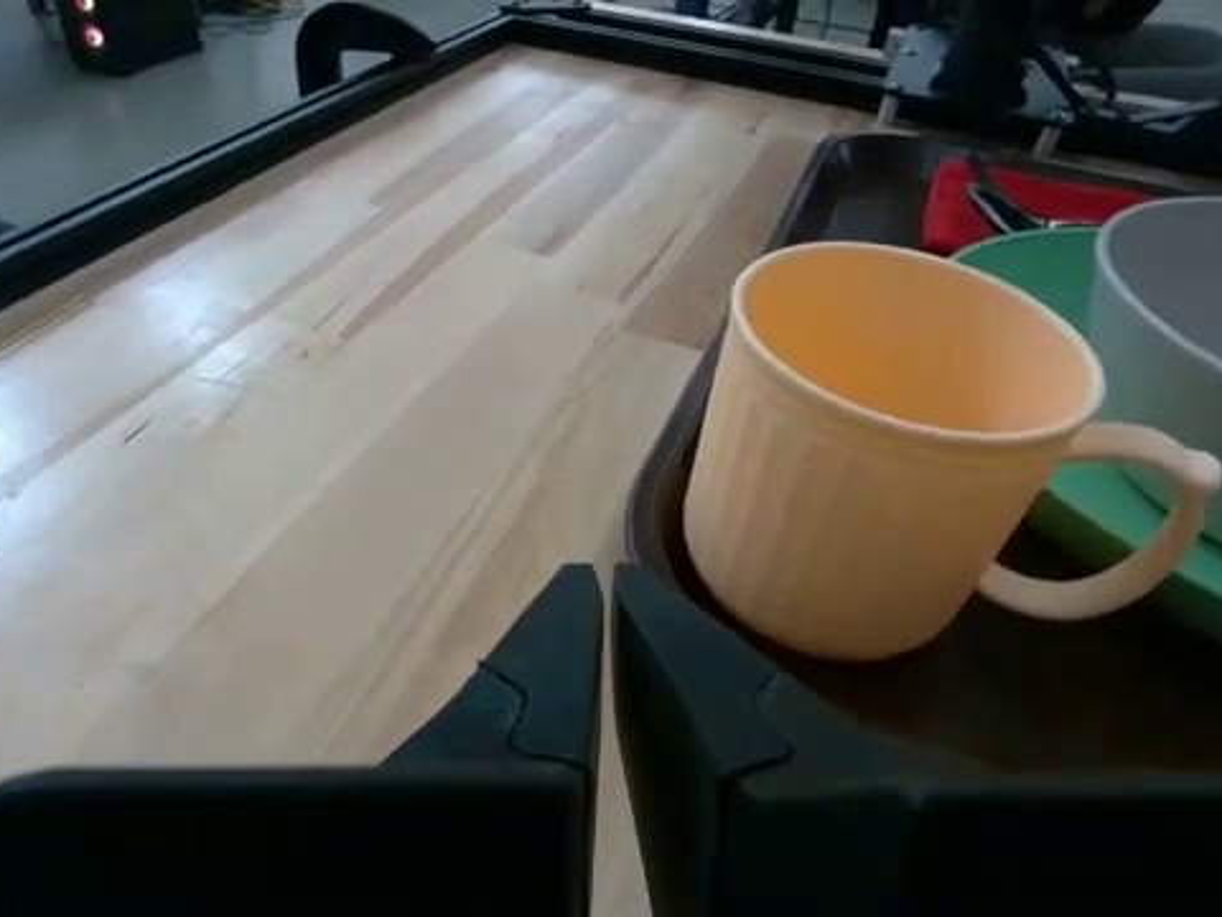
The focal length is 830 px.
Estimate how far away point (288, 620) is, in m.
0.237
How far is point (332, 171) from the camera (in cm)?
47.4
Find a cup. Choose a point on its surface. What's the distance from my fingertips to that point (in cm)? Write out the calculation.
Where the fingertips would meet: at (615, 609), depth ≈ 11.0 cm
Cup: at (907, 396), depth ≈ 23.8 cm
Forward = object depth - fingertip depth = 23.8 - 11.0 = 12.8 cm
Right of the fingertips ≈ 9.7 cm
Down from the fingertips ≈ -3.9 cm
Total distance = sqrt(forward^2 + right^2 + down^2) = sqrt(12.8^2 + 9.7^2 + (-3.9)^2) = 16.5 cm
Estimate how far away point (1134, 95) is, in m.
0.606
